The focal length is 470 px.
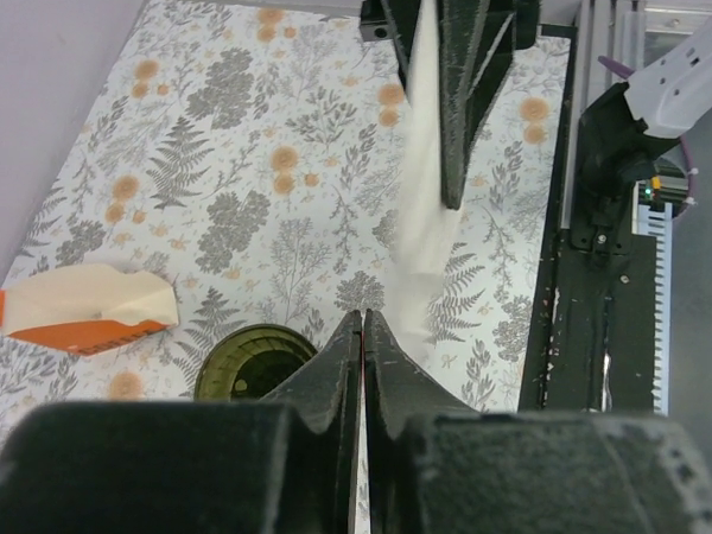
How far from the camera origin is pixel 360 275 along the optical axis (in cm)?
59.1

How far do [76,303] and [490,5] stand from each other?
526 millimetres

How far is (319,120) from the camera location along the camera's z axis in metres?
0.675

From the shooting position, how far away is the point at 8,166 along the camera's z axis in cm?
64.3

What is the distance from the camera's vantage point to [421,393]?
84mm

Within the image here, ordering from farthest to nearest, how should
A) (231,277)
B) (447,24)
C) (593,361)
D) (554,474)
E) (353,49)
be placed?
(353,49) → (231,277) → (593,361) → (447,24) → (554,474)

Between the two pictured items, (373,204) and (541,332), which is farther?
(373,204)

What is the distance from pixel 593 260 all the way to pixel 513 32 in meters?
0.433

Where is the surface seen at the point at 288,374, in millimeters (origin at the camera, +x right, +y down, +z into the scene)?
(-62, 100, 434)

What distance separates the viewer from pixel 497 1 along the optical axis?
0.175 metres

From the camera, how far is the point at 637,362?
508 millimetres

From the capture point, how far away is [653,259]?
1.776ft

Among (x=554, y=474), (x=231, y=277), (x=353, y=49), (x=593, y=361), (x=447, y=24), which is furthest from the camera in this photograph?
(x=353, y=49)

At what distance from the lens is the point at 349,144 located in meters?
0.656

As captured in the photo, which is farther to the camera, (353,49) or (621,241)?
(353,49)

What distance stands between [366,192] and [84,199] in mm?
416

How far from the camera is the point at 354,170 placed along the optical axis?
0.641m

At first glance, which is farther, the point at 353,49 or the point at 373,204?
the point at 353,49

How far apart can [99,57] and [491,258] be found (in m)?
0.696

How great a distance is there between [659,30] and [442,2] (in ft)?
2.298

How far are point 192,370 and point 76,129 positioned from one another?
17.36 inches

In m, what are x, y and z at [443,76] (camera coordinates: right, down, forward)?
(0.030, -0.065, 0.157)

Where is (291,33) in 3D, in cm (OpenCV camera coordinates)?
(-10.3, -37.3, 73.7)
